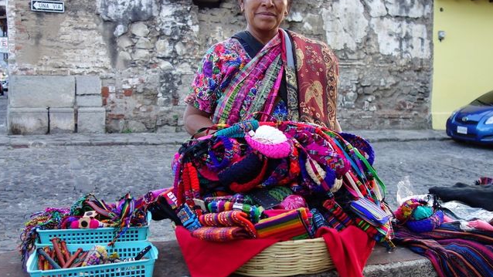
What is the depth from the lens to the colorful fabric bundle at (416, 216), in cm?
273.6
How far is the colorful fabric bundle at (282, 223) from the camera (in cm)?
202.1
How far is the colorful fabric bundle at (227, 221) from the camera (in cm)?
198.9
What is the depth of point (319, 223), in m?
2.173
